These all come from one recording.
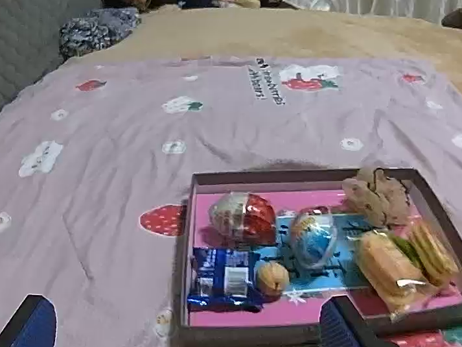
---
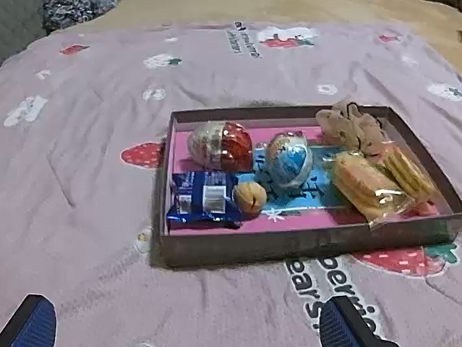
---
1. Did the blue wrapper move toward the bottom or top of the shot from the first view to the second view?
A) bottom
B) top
B
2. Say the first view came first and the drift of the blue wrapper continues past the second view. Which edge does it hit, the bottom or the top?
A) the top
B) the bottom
A
